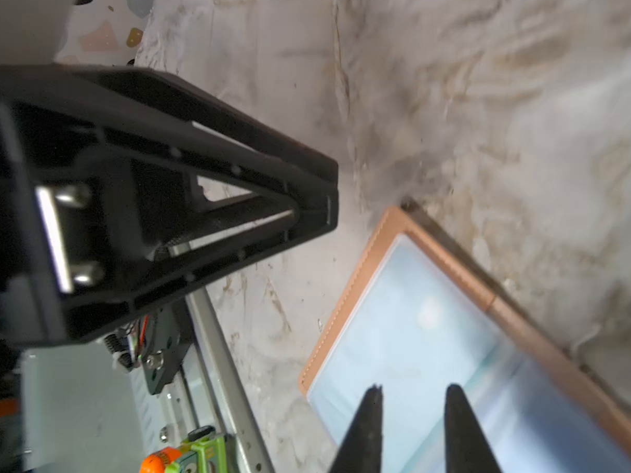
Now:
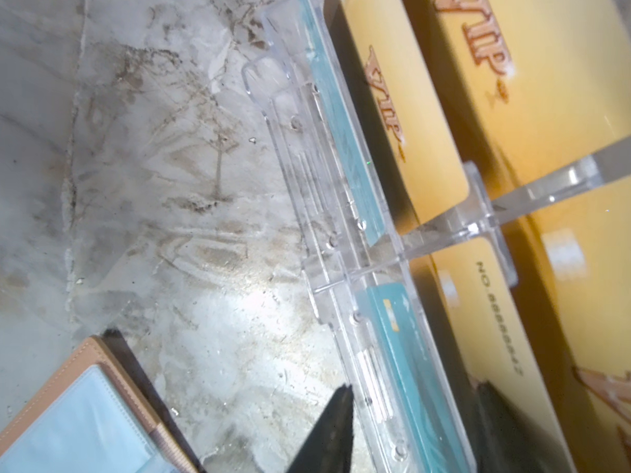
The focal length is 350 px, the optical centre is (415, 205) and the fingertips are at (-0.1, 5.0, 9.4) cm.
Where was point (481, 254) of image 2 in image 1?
out of view
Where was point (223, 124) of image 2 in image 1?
out of view
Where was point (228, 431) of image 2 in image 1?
[612, 294]
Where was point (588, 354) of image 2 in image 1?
out of view
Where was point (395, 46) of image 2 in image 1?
out of view
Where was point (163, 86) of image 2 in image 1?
out of view
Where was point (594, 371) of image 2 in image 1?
out of view
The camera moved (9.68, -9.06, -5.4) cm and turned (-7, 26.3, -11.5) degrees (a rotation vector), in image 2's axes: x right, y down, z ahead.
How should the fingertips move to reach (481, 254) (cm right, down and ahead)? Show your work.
In image 1: out of view, so can't triangulate
Depth ≈ 7.9 cm
Right of the camera = (x - centre x) * depth / focal length = (481 - 415) * 7.9 / 350 = 1.5 cm
Down from the camera = (y - centre y) * depth / focal length = (254 - 205) * 7.9 / 350 = 1.1 cm
Offset = (right, down, depth) - fingertips = (1.5, 1.1, 7.9) - (-0.1, 5.0, 9.4) = (1.6, -3.9, -1.5) cm
Would closing now pinch that exact spot? no
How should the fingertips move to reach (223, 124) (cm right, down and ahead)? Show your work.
In image 1: out of view, so can't triangulate
Depth ≈ 18.9 cm
Right of the camera ≈ -10.3 cm
Down from the camera ≈ -4.1 cm
Offset = (right, down, depth) - fingertips = (-10.3, -4.1, 18.9) - (-0.1, 5.0, 9.4) = (-10.2, -9.1, 9.5) cm
Would closing now pinch that exact spot? no
